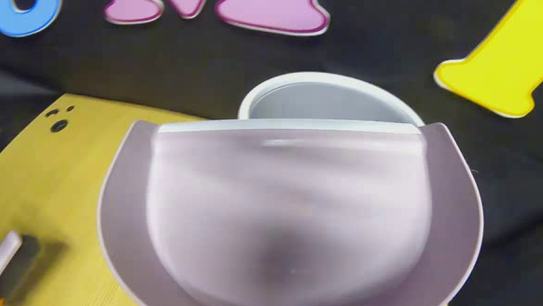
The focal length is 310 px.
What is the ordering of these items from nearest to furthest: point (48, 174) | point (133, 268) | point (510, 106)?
point (133, 268) → point (510, 106) → point (48, 174)

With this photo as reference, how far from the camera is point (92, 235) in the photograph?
0.411 meters

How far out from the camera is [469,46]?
0.993 ft

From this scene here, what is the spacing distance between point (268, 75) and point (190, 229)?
1.202 feet

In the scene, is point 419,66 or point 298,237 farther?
point 419,66

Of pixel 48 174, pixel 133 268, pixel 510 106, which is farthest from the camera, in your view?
pixel 48 174

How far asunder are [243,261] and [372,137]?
0.112m

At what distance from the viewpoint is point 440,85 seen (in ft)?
1.219

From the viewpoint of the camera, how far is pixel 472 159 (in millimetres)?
448

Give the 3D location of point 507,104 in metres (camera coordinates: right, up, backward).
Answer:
(0.339, 0.102, -0.337)

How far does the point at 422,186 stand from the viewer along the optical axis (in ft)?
0.535

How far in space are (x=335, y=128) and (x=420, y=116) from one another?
326 mm

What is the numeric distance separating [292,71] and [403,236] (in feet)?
1.189

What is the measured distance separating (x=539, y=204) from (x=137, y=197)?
0.706 metres

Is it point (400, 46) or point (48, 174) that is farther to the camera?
point (48, 174)

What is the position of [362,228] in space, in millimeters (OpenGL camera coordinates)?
(51, -47, -157)

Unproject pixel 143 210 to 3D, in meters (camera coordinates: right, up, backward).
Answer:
(-0.077, -0.035, -0.163)

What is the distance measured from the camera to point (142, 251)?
141 mm

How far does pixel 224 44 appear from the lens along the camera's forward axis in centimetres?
44.1

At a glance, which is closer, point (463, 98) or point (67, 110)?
point (463, 98)

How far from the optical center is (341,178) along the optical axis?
0.170 meters

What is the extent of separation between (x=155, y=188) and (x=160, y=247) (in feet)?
0.136

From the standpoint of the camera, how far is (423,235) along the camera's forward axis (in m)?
0.149
